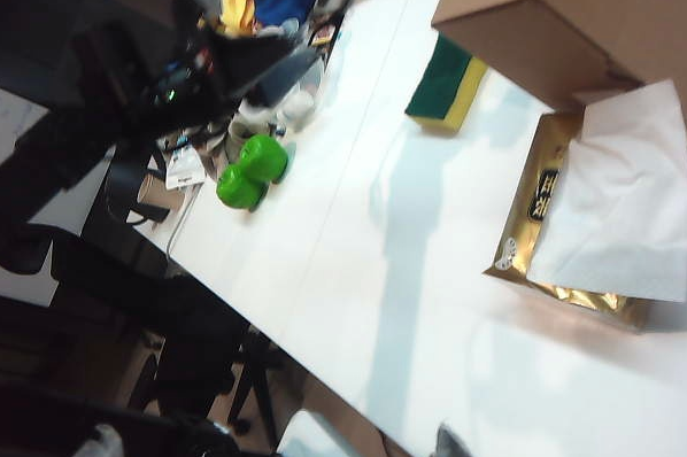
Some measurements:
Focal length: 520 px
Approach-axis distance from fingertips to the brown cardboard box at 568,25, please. 0.243 meters
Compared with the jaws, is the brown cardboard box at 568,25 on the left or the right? right
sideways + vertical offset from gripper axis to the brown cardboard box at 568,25 right: 0.133 meters, then up: 0.028 meters
